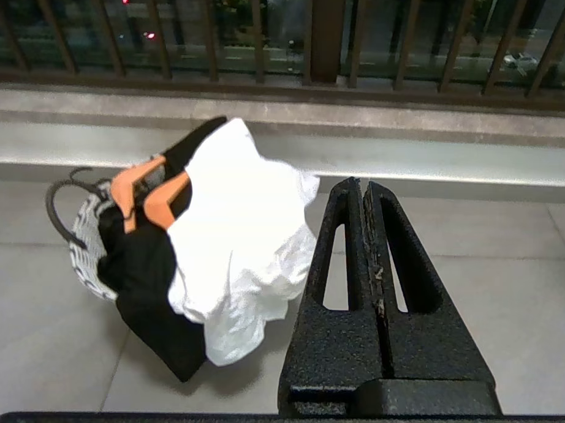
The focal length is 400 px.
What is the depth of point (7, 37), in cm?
99.0
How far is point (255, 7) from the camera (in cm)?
96.4
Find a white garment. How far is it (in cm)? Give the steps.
Pixel: (243, 240)
Edge pixels: (208, 357), (263, 158)
Span in the image = √((263 − 208)² + (357 − 158)²) = 206 px
Physical span ≈ 36.5 cm
Distance = focal length × physical span ÷ span in the image = 400 × 36.5 ÷ 206 = 70.9 cm
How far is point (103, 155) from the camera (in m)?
1.171
